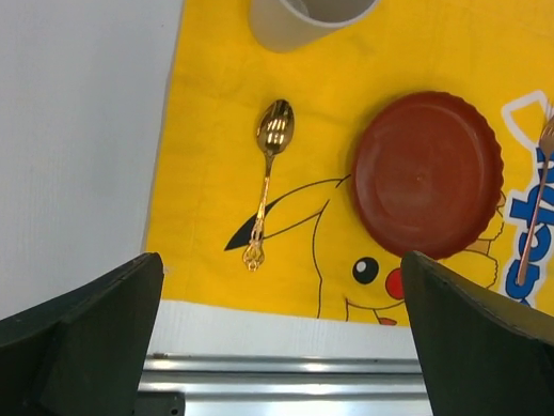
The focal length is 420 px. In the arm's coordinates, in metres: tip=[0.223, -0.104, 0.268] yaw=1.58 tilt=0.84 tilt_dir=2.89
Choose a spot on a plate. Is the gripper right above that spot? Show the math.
Plate: pixel (427, 165)
Spot straight below the gripper: (210, 212)
Gap right in the picture ~ 0.227 m
Gap up in the picture ~ 0.044 m
Picture right, in the arm's axes = (cos(yaw), sin(yaw)) = (cos(1.58), sin(1.58)) = (-0.009, 1.000)
Picture up, in the arm's axes = (-sin(yaw), cos(yaw)) = (-1.000, -0.009)
Move = gap right * picture right + gap up * picture up = 0.227 * (-0.009, 1.000) + 0.044 * (-1.000, -0.009) = (-0.046, 0.227) m
Target = tip + move = (0.223, -0.104) + (-0.046, 0.227) = (0.177, 0.123) m
Length of the move = sqrt((-0.046)**2 + 0.227**2) = 0.232 m
Lined up (within 0.02 m)? 0.232 >= 0.02, so no
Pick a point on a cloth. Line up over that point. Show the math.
Cloth: pixel (458, 29)
Spot straight below the gripper: (210, 212)
Gap right in the picture ~ 0.260 m
Gap up in the picture ~ 0.186 m
Picture right, in the arm's axes = (cos(yaw), sin(yaw)) = (cos(1.58), sin(1.58)) = (-0.009, 1.000)
Picture up, in the arm's axes = (-sin(yaw), cos(yaw)) = (-1.000, -0.009)
Move = gap right * picture right + gap up * picture up = 0.260 * (-0.009, 1.000) + 0.186 * (-1.000, -0.009) = (-0.188, 0.258) m
Target = tip + move = (0.223, -0.104) + (-0.188, 0.258) = (0.035, 0.154) m
Length of the move = sqrt((-0.188)**2 + 0.258**2) = 0.319 m
Already lined up (within 0.02 m)? 0.319 >= 0.02, so no
